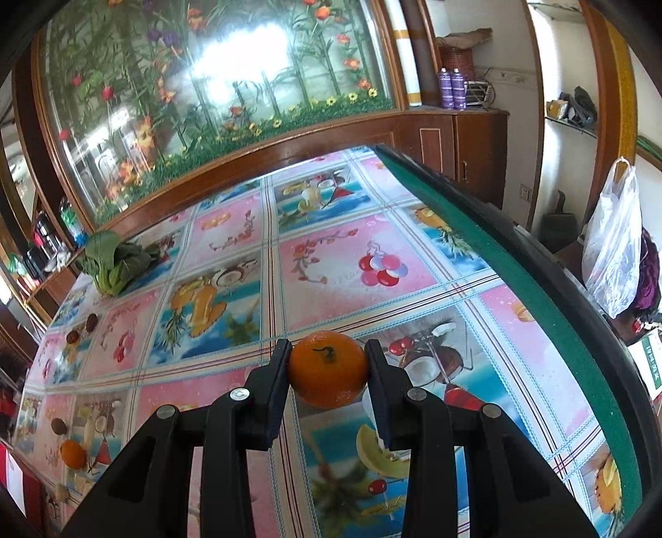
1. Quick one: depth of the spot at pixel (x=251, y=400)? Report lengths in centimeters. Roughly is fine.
7 centimeters
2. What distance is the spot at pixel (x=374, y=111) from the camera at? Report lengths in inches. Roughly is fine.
40 inches
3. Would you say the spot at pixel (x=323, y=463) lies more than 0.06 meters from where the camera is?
yes
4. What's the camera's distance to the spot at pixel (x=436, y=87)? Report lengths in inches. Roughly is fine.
38 inches
